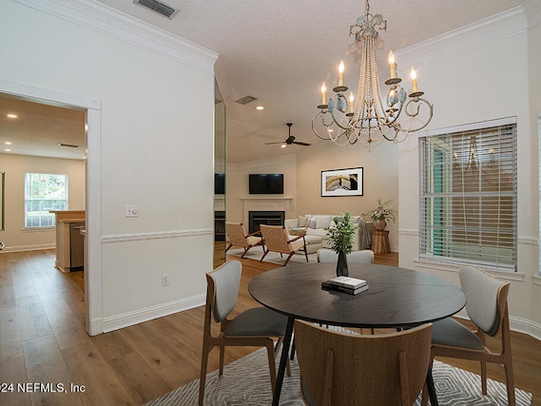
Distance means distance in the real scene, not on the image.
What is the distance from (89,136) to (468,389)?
3.44m

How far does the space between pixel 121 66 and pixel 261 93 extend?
7.14 feet

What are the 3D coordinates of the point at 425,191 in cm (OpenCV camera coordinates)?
(171, -13, 322)

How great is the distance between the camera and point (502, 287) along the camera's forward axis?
1453mm

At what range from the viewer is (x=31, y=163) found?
8.23 metres

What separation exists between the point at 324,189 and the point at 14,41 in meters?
7.42

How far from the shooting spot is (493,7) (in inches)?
99.5

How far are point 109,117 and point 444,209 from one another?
3.48 metres

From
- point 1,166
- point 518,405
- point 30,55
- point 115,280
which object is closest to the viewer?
point 518,405

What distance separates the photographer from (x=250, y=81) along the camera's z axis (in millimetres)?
4148

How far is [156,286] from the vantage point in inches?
123

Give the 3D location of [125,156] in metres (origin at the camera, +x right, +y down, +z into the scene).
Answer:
(-1.39, -0.45, 2.90)

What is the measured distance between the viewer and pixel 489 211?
113 inches

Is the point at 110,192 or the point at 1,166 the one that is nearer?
the point at 110,192

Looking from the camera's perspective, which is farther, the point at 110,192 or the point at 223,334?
the point at 110,192

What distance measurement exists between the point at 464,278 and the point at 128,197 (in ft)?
9.38

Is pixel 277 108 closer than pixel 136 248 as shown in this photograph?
No

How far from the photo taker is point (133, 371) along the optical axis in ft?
7.01

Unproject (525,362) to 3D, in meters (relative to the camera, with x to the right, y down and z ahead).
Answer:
(1.87, 1.17, 2.12)

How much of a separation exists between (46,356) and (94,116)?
6.54ft

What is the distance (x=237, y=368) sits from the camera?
2.14 metres

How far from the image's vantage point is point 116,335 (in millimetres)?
2714

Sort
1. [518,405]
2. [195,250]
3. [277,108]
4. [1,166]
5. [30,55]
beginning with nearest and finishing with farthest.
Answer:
[518,405] → [30,55] → [195,250] → [277,108] → [1,166]
